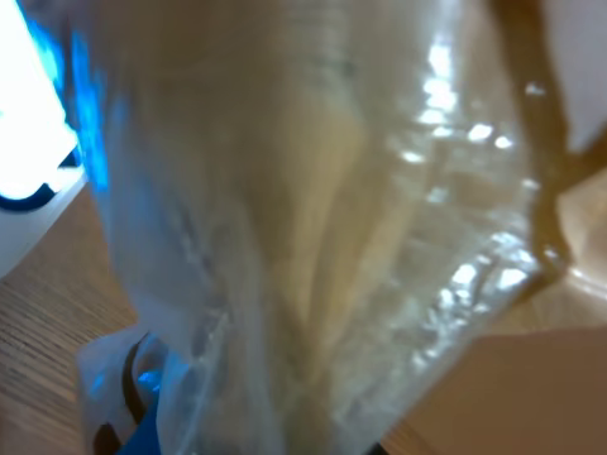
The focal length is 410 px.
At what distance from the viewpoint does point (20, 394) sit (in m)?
0.196

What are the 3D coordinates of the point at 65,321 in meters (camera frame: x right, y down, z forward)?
(-0.136, 0.054, 0.221)

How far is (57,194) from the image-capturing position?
0.552ft

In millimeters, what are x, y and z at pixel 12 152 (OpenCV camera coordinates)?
(-118, -31, 155)

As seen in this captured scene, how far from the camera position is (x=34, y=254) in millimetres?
216

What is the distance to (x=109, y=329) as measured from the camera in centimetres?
24.1

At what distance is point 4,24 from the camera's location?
6.03 inches

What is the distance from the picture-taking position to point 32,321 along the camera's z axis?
207mm

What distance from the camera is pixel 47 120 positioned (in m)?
0.165

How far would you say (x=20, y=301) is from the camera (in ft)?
0.672

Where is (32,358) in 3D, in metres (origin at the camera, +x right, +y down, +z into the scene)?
(-0.143, 0.069, 0.204)

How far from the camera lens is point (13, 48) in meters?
0.155
